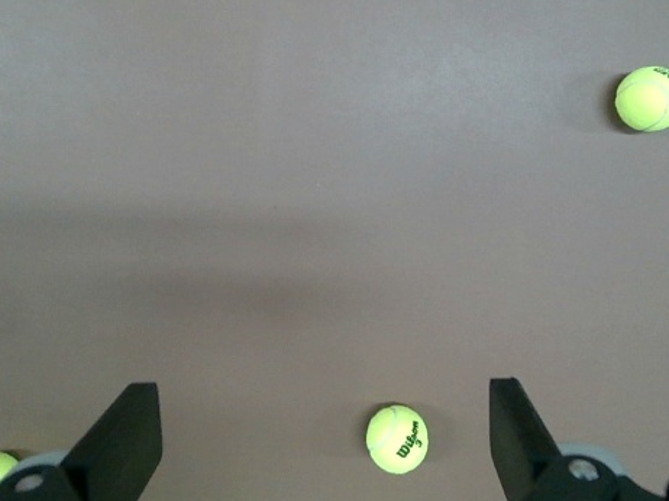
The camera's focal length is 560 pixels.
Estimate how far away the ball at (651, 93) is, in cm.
56.9
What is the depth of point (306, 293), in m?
0.638
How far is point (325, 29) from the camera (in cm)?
61.0
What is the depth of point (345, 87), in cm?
61.6
